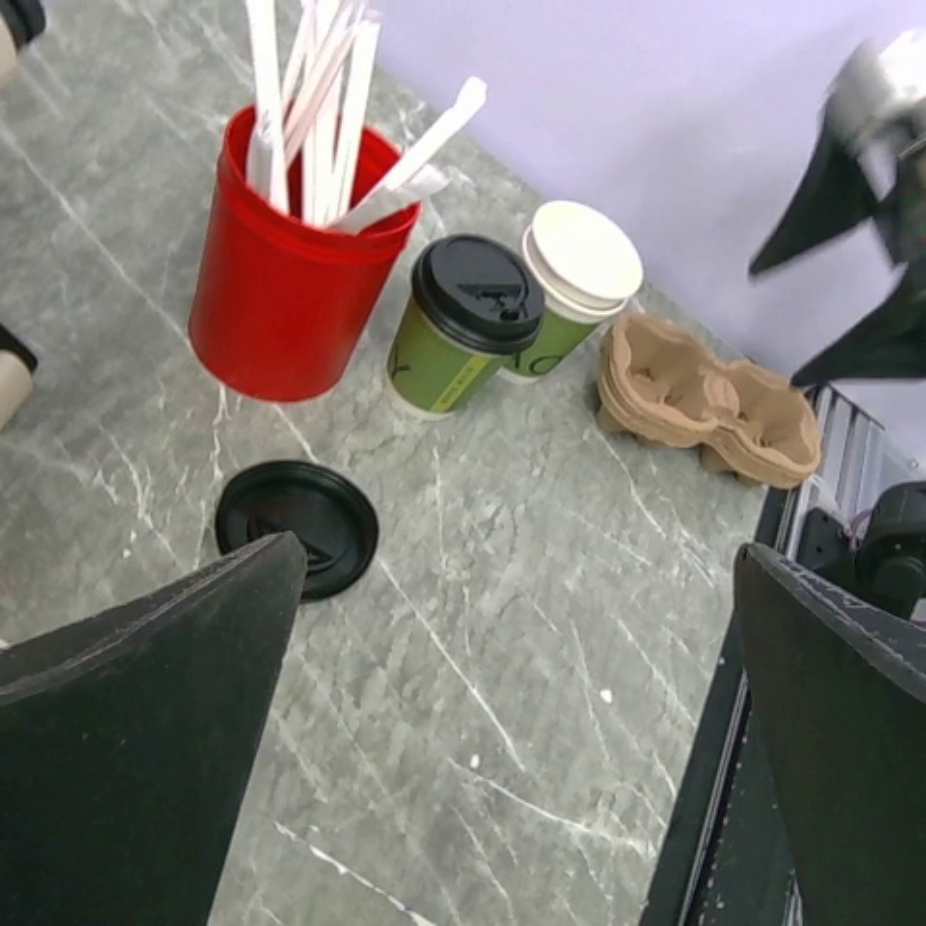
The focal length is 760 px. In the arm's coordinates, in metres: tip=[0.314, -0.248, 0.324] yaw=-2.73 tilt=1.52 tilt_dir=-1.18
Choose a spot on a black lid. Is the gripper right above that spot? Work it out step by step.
Black lid: at (296, 496)
Spot straight below the gripper: (259, 830)
Offset right in the image ≈ -0.022 m (measured in the arm's xy plane; from this camera angle, the point appears right of the landing spot)
Offset up in the image ≈ 0.181 m
Image right, in the arm's axes = (cos(yaw), sin(yaw)) = (cos(-2.73), sin(-2.73)) = (-0.916, -0.400)
Image up, in the arm's axes = (-sin(yaw), cos(yaw)) = (0.400, -0.916)
Move = offset right · image right + offset up · image up = -0.022 · (-0.916, -0.400) + 0.181 · (0.400, -0.916) = (0.093, -0.157) m
New position = tip + move = (0.314, -0.248) + (0.093, -0.157) = (0.407, -0.405) m
Length of the move = √(0.093² + (-0.157)²) = 0.182 m
Lined up (within 0.02 m)? 0.182 ≥ 0.02, so no
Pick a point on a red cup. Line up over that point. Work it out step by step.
Red cup: at (286, 294)
Spot straight below the gripper: (259, 830)
Offset right in the image ≈ -0.061 m (measured in the arm's xy plane; from this camera angle, the point appears right of the landing spot)
Offset up in the image ≈ 0.250 m
Image right, in the arm's axes = (cos(yaw), sin(yaw)) = (cos(-2.73), sin(-2.73)) = (-0.916, -0.400)
Image up, in the arm's axes = (-sin(yaw), cos(yaw)) = (0.400, -0.916)
Move = offset right · image right + offset up · image up = -0.061 · (-0.916, -0.400) + 0.250 · (0.400, -0.916) = (0.156, -0.205) m
New position = tip + move = (0.314, -0.248) + (0.156, -0.205) = (0.470, -0.453) m
Length of the move = √(0.156² + (-0.205)²) = 0.258 m
Lined up before moving (within 0.02 m)? 0.258 ≥ 0.02, so no
